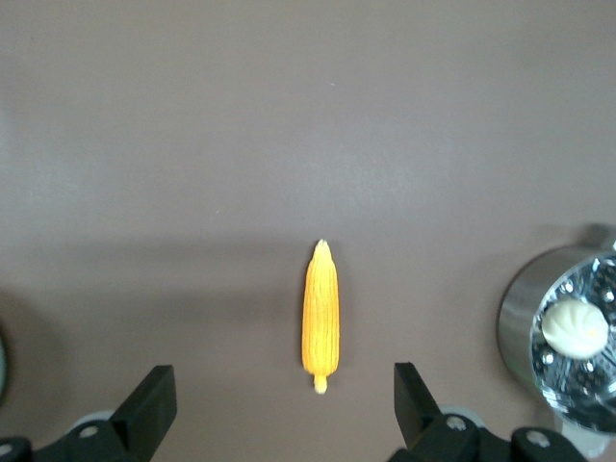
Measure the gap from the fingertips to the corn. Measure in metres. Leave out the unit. 0.328
